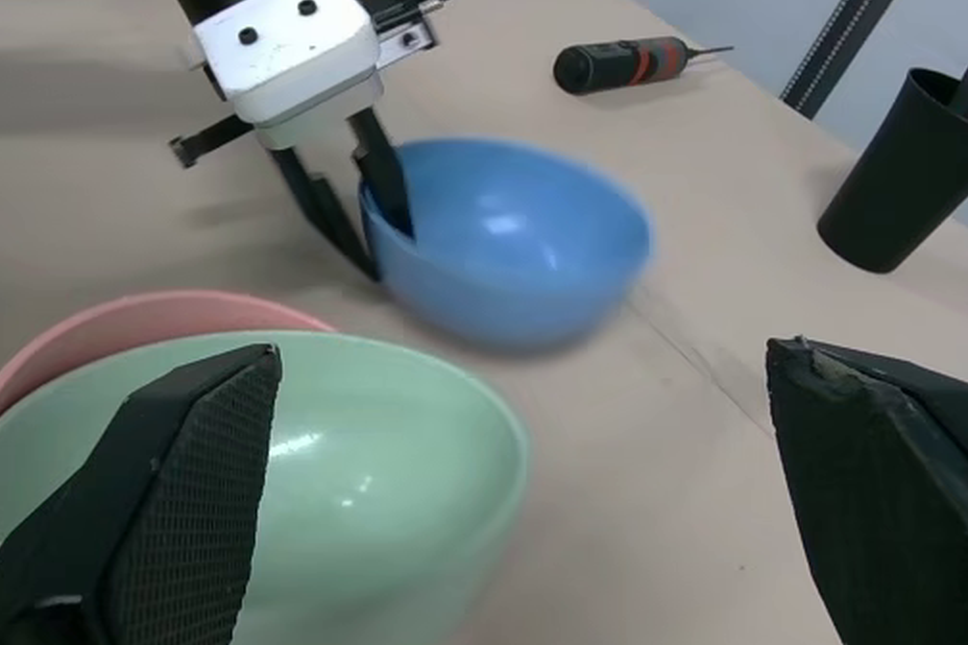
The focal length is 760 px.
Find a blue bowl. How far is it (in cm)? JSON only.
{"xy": [531, 246], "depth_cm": 38.2}
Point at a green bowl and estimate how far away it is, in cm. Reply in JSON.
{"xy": [398, 459], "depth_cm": 25.3}
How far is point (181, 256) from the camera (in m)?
0.333
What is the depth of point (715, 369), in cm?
39.0
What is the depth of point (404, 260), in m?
0.314
